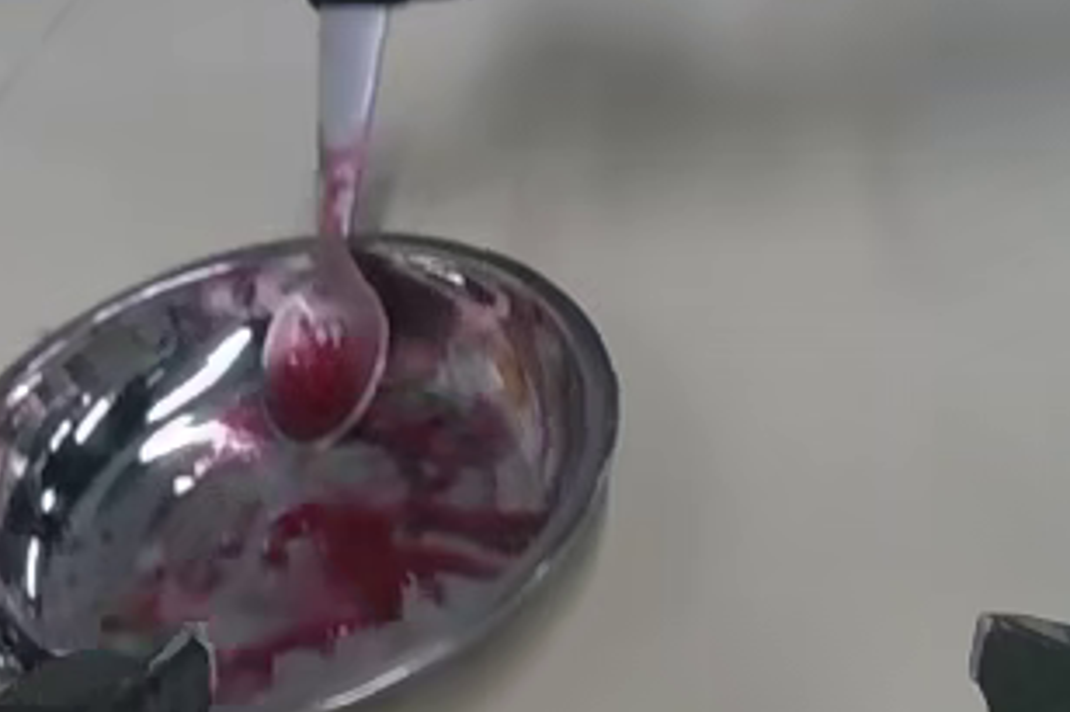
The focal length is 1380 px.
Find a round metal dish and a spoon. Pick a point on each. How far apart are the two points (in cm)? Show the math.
Round metal dish: at (112, 501), depth ≈ 28.8 cm
Spoon: at (328, 338), depth ≈ 29.8 cm
Gap in the image plane ≈ 5.7 cm
Depth gap = 29.8 - 28.8 = 1.0 cm
Straight-line distance = sqrt(gap in the image plane^2 + depth gap^2) = sqrt(5.7^2 + 1.0^2) = 5.8 cm
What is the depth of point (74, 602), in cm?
27.0
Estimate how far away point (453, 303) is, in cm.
28.9
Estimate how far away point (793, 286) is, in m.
0.305
